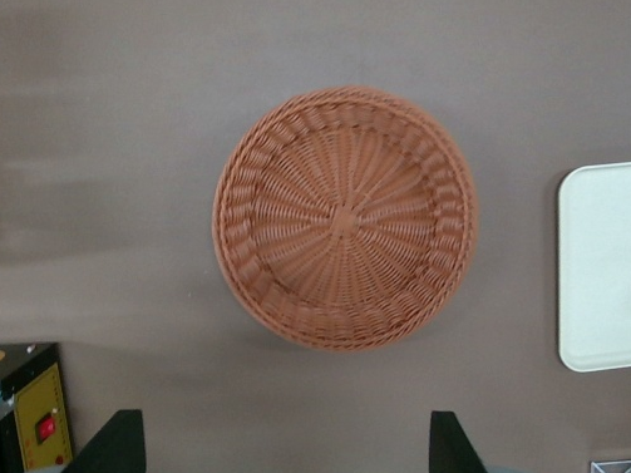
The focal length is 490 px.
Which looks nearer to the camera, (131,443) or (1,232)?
(131,443)

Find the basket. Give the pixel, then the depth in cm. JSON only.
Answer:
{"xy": [345, 218], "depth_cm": 58.2}

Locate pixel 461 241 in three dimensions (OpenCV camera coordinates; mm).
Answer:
(165, 6, 548)

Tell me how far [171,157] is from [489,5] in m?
0.41

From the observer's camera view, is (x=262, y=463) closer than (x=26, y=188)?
No

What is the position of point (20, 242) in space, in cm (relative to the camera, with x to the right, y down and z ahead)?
(-35.6, 0.8, 59.4)

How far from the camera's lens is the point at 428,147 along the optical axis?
542 millimetres

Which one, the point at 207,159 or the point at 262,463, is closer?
the point at 207,159

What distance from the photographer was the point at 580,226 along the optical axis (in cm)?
59.7

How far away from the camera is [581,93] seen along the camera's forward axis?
57.9 centimetres

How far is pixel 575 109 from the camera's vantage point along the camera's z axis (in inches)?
22.90

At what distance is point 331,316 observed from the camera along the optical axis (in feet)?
1.92

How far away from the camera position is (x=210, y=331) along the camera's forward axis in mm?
611

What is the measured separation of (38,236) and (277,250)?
0.29 meters

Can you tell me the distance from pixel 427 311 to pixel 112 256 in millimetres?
384

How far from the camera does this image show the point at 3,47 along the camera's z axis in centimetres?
56.5

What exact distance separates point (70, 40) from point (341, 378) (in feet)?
1.68

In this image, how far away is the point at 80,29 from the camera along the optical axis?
1.850 ft
